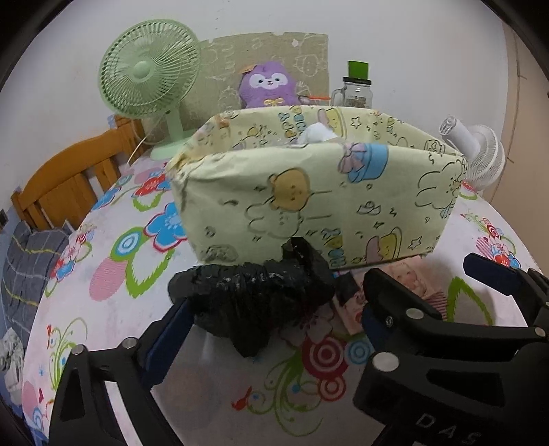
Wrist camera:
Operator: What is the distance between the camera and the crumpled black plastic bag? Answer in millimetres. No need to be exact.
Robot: roughly 106 millimetres
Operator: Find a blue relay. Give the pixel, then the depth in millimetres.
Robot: I can't spot any blue relay.
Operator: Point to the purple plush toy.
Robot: (x=267, y=85)
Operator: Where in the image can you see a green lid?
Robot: (x=358, y=70)
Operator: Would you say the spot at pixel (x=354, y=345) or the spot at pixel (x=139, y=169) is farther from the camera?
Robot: the spot at pixel (x=139, y=169)
